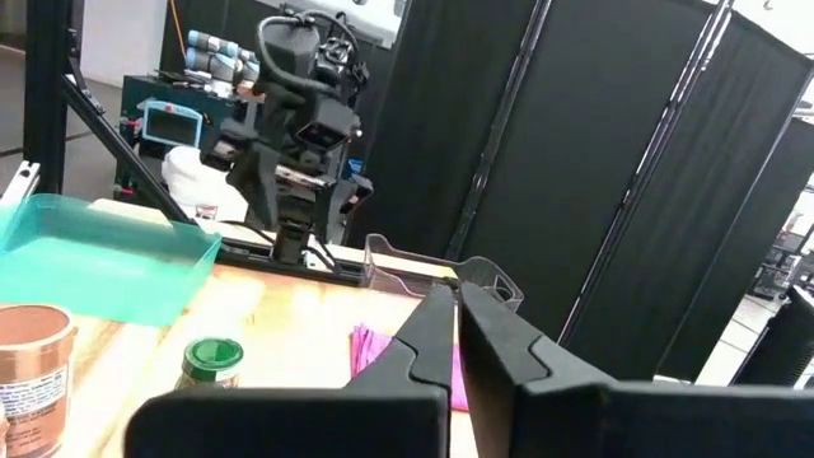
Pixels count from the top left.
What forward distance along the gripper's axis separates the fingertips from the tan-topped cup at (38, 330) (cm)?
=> approx. 16 cm
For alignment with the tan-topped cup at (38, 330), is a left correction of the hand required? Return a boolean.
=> true
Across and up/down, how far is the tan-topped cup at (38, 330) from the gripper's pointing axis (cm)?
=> left: 28 cm, down: 12 cm
